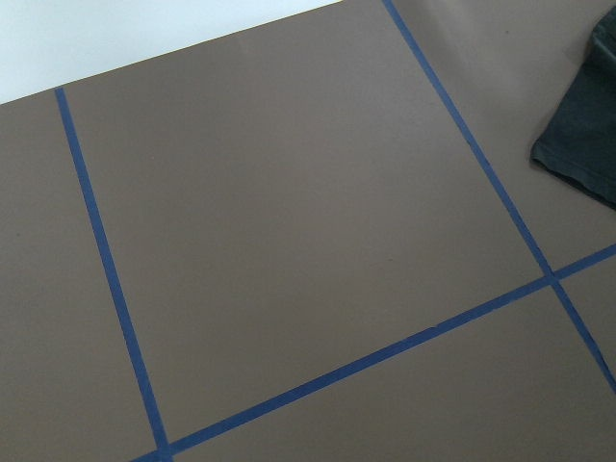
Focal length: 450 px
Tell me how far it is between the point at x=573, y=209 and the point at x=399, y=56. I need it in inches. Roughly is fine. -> Roughly 10 inches.
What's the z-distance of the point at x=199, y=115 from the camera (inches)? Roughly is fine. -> It's 19 inches away.
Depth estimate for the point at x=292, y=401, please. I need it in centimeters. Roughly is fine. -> It's about 40 centimeters away.
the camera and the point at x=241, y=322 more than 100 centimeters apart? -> Nope
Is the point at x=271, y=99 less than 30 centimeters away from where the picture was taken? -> Nope
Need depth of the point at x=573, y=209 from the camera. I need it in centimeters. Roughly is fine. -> I'd say 48 centimeters.
